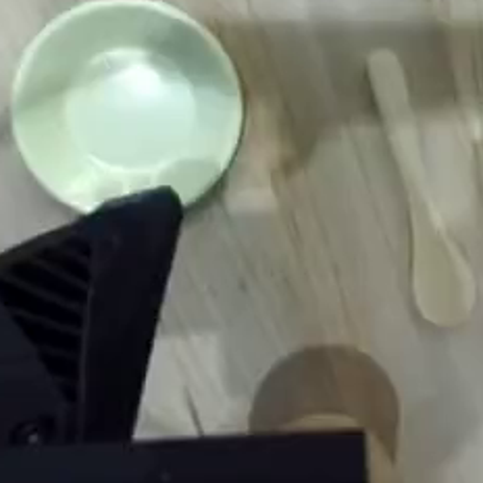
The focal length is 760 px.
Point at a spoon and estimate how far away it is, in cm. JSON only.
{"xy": [419, 211], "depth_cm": 29.8}
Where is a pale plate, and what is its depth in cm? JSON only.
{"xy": [125, 107], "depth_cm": 27.6}
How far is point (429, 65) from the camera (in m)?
0.294
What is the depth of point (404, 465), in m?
0.309
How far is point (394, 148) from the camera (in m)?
0.295
